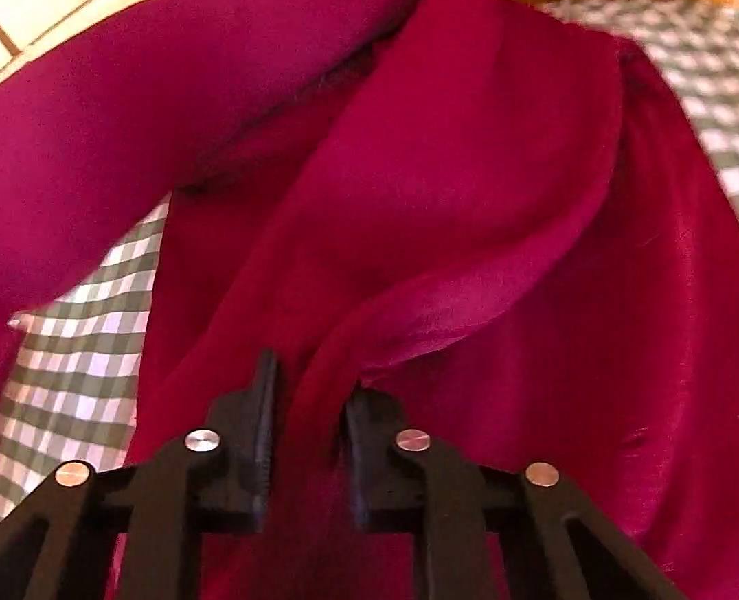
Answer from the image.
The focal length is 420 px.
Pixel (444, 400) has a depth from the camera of 0.146 m.
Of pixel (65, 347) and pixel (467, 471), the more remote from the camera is pixel (65, 347).
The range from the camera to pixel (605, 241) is 0.167 m.
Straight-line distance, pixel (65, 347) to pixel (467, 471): 0.270 m.
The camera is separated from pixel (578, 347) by 0.149 m.
